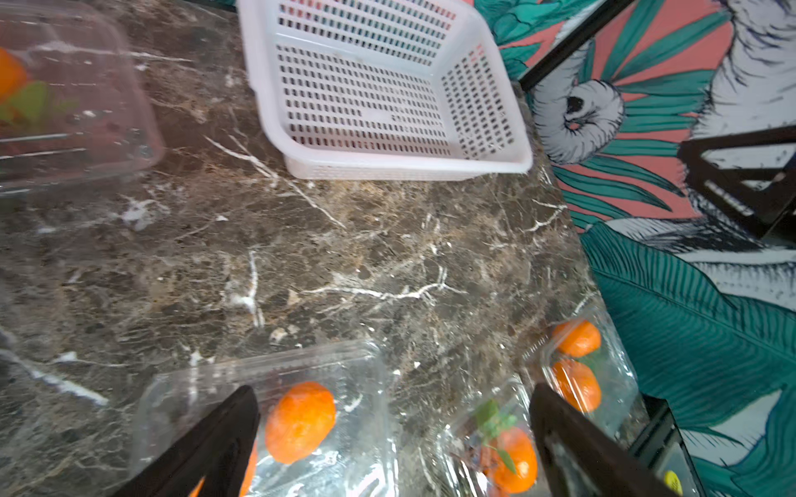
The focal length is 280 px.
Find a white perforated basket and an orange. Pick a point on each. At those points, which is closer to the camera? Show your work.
White perforated basket: at (379, 83), depth ≈ 42.7 cm
Orange: at (299, 423), depth ≈ 21.4 cm
Compare the depths: 21.4 < 42.7
Closer to the camera: orange
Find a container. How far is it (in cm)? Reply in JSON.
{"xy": [349, 466], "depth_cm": 26.9}
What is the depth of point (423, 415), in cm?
31.9
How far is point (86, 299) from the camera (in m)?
0.21
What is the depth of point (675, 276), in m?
0.53
